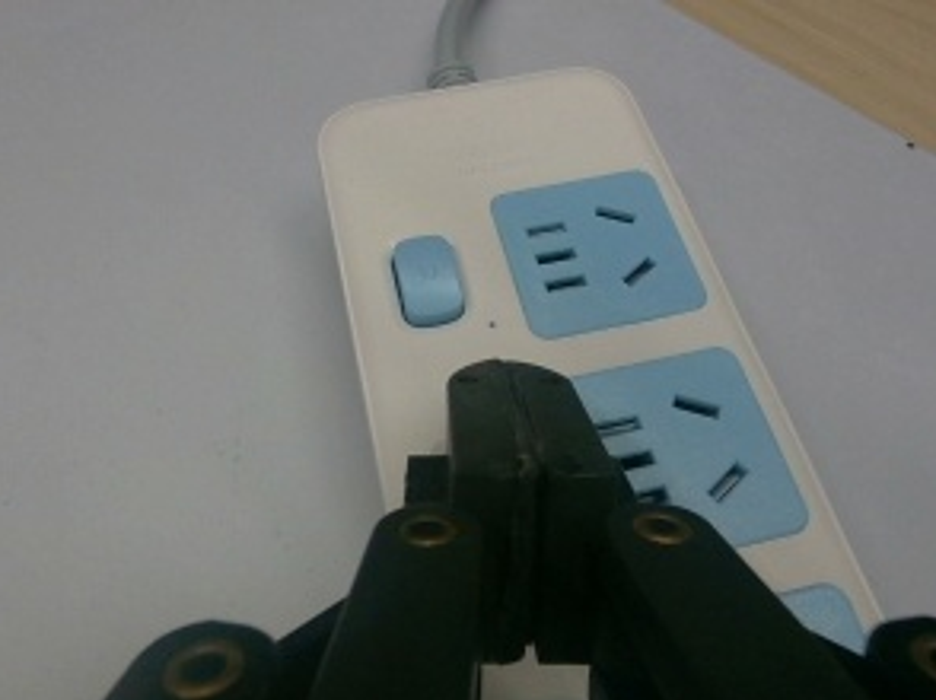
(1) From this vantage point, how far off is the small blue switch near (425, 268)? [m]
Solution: 0.128 m
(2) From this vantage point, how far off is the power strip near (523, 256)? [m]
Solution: 0.131 m
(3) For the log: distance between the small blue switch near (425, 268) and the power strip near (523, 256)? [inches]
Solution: 0.7 in
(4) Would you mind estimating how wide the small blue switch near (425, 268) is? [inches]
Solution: 0.5 in
